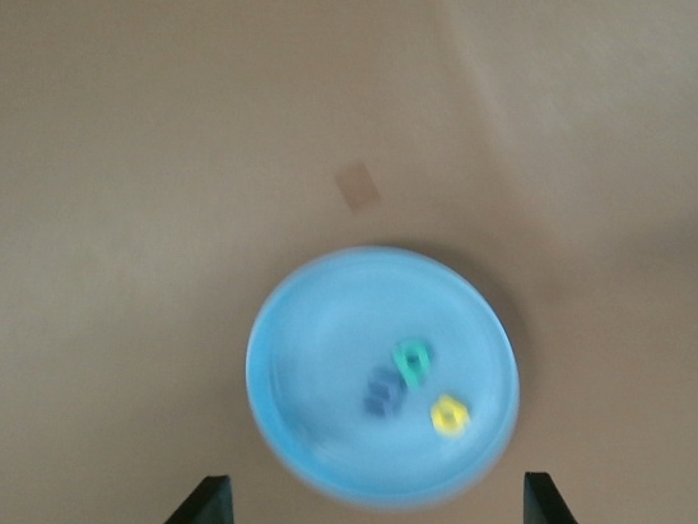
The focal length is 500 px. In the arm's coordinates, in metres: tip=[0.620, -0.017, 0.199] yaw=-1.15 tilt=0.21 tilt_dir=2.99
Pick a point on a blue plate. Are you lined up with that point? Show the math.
Blue plate: pixel (384, 372)
Going straight down, the gripper lands at: (428, 310)
Gap right in the image: about -0.033 m
Gap up in the image: about -0.050 m
Image right, in the arm's axes = (cos(yaw), sin(yaw)) = (cos(-1.15), sin(-1.15)) = (0.408, -0.913)
Image up, in the arm's axes = (-sin(yaw), cos(yaw)) = (0.913, 0.408)
Move = gap right * image right + gap up * image up = -0.033 * (0.408, -0.913) + (-0.050) * (0.913, 0.408) = (-0.059, 0.010) m
Target = tip + move = (0.620, -0.017) + (-0.059, 0.010) = (0.561, -0.007) m
Length of the move = sqrt((-0.059)^2 + 0.010^2) = 0.060 m
Lined up (within 0.02 m)? 0.060 >= 0.02, so no
